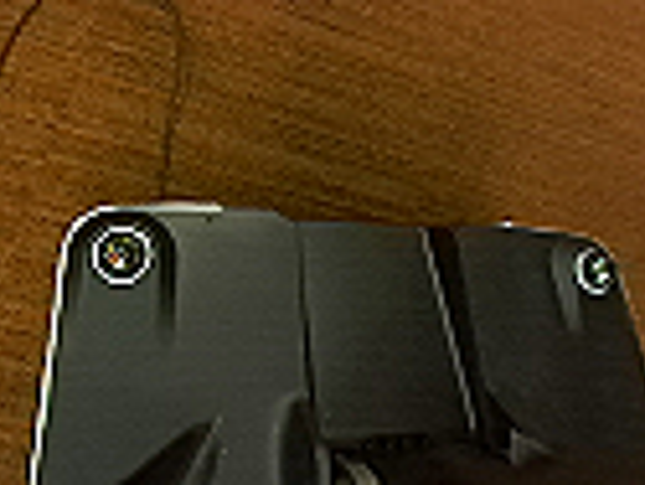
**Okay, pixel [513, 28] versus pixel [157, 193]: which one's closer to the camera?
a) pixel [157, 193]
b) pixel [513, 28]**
a

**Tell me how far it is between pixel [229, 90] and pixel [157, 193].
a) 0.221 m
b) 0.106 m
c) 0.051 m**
a

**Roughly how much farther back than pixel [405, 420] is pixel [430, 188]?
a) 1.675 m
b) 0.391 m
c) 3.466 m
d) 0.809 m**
b

